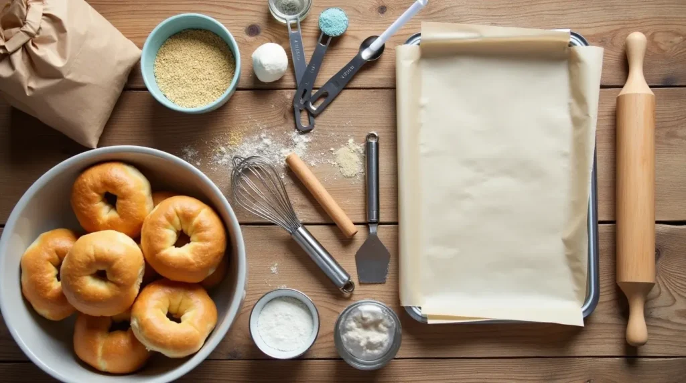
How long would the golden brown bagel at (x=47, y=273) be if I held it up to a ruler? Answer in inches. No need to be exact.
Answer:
I make the golden brown bagel at (x=47, y=273) about 4 inches.
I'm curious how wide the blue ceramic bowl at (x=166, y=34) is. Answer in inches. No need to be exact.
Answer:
Close to 5 inches.
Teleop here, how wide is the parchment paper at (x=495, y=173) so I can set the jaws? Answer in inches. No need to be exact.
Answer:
10 inches
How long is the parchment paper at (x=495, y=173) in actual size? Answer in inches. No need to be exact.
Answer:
My estimate is 15 inches.
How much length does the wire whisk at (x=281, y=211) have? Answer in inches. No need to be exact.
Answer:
Probably 10 inches.
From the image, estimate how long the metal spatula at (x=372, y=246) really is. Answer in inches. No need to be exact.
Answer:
It's 8 inches long.
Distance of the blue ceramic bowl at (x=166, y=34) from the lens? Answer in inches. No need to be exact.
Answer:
Maybe 41 inches.
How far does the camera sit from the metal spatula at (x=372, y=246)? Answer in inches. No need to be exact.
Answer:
42 inches from the camera.
